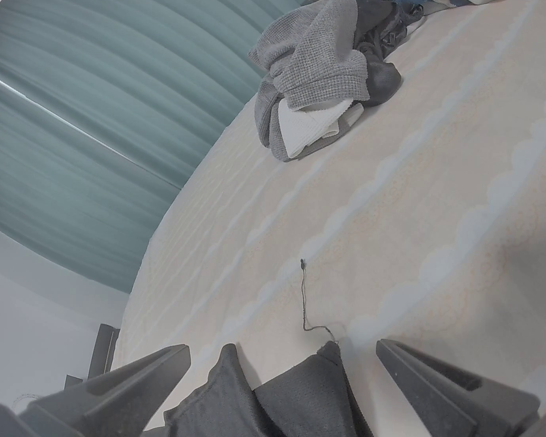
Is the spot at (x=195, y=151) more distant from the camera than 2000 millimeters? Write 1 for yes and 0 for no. 0
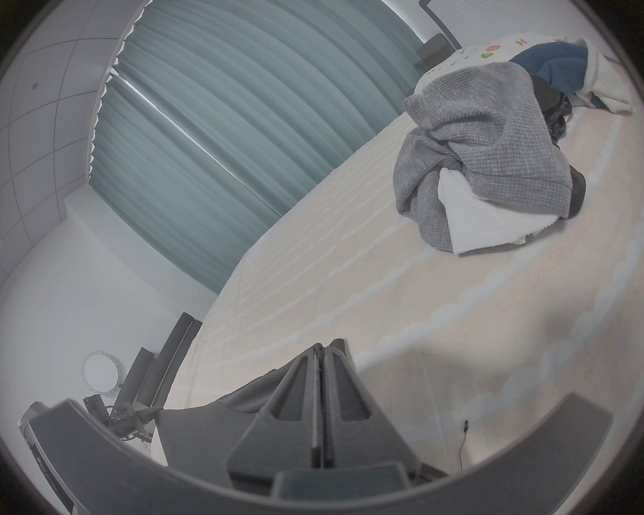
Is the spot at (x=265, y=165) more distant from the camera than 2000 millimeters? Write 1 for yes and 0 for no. 0
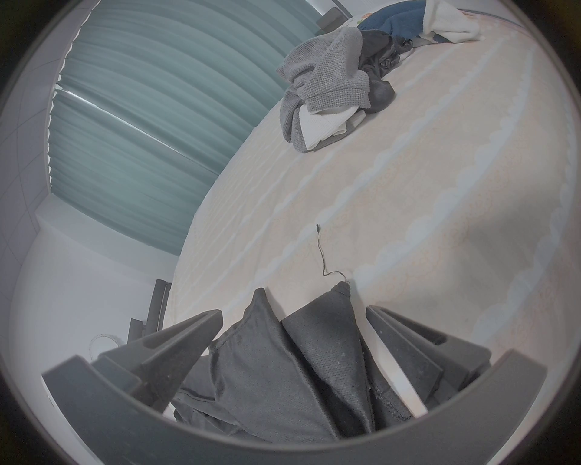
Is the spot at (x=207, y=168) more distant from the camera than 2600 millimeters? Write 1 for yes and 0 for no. 0
